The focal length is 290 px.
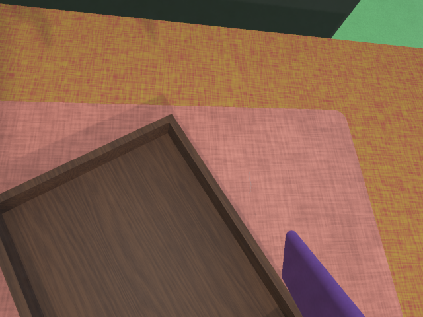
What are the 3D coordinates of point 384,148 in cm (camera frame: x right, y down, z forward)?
(18.7, -1.0, 33.7)

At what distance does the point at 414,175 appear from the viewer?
13.01 inches

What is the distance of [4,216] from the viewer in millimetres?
227

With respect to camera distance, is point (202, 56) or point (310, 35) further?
point (310, 35)

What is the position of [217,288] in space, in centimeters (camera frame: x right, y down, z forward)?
(0.5, 10.7, 24.3)

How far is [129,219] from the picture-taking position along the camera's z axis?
0.25 m

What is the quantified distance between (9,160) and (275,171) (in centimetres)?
25.1

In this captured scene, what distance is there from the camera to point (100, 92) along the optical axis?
0.959 ft

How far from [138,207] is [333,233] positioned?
0.18 m

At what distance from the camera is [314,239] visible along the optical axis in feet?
0.92

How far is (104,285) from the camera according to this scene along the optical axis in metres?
0.23

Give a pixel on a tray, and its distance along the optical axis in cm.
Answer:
[132,237], 24.3 cm

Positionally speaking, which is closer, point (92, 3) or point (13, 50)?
point (13, 50)

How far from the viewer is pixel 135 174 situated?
264mm

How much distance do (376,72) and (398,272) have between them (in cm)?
23.3

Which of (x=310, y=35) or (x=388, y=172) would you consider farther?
(x=310, y=35)

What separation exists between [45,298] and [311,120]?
0.996 feet

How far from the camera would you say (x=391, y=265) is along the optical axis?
0.939 feet
